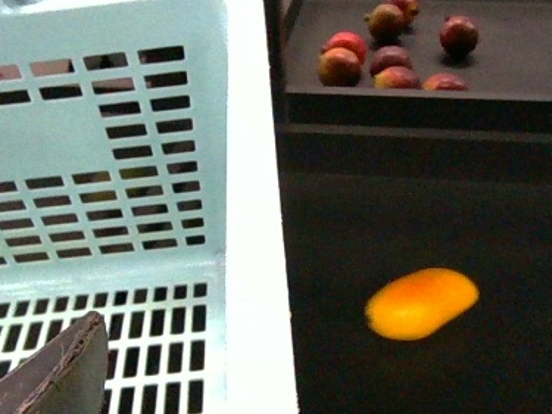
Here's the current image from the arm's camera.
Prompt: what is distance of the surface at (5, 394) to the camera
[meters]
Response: 0.078 m

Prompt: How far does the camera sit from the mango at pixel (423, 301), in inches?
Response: 20.8 in

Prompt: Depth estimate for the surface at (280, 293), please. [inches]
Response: 6.8 in

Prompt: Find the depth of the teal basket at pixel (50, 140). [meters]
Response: 0.347 m

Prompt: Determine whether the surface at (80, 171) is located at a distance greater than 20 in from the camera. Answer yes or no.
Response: no

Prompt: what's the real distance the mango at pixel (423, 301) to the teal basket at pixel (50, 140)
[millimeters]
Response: 344 mm

